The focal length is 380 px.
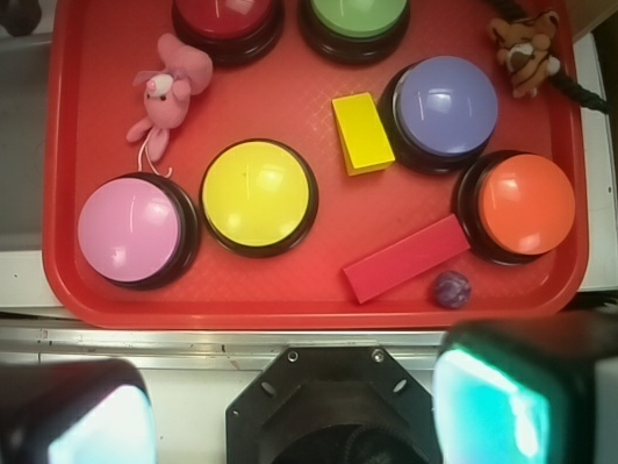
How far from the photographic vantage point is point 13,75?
31.6cm

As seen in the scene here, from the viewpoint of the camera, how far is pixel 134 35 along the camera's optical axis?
31.8cm

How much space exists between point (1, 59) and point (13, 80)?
2.5 centimetres

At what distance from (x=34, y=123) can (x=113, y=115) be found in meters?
0.07

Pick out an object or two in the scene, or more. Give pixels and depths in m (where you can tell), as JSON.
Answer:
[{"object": "pink button", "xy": [130, 232]}, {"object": "yellow wedge", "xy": [361, 134]}, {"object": "tiger plush", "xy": [526, 52], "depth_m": 0.302}, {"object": "pig", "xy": [169, 91]}, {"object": "red block", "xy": [405, 258], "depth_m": 0.297}, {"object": "purple ball", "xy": [452, 290]}]

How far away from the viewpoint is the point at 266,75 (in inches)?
12.49

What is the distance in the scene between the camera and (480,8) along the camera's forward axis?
1.088ft

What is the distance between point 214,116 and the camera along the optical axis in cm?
31.2

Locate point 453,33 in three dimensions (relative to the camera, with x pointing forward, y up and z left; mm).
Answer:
(328, 172, -125)

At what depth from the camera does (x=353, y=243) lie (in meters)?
0.31

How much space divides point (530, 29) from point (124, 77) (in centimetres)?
34.0

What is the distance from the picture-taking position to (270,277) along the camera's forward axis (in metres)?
0.30

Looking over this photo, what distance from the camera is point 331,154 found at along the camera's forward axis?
31.5 cm

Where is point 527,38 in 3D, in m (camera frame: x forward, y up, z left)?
(0.313, 0.162, -0.183)

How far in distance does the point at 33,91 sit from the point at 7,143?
5.1 centimetres
